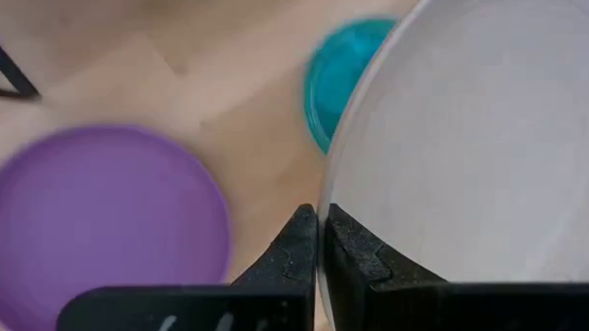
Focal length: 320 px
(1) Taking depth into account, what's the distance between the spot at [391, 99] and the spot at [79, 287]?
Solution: They're about 287 millimeters apart.
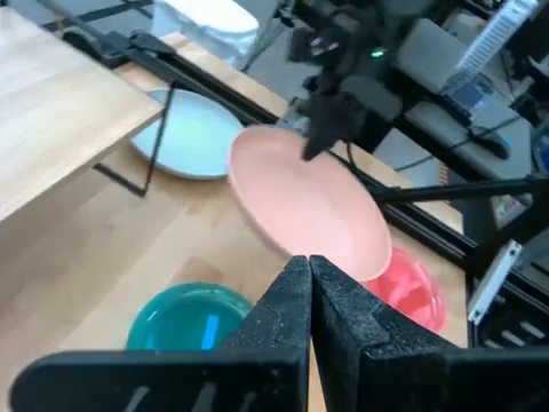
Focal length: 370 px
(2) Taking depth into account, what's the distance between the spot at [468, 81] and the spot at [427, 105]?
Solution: They're about 320 millimeters apart.
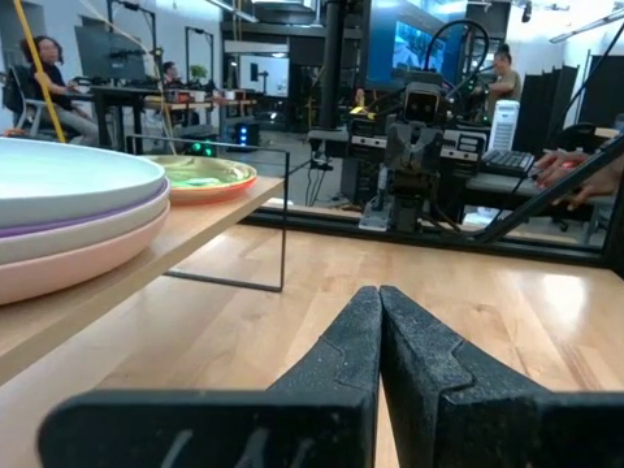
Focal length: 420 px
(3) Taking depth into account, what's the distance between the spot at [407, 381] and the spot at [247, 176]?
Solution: They're about 377 millimeters apart.
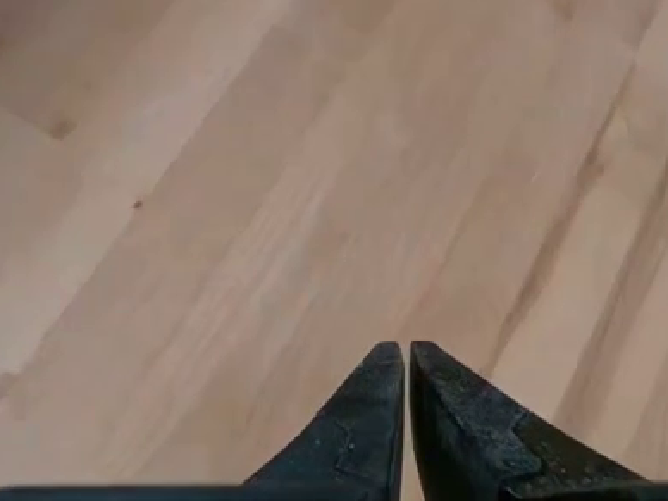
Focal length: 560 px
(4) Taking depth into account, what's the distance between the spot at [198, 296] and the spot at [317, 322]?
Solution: They're about 58 millimeters apart.
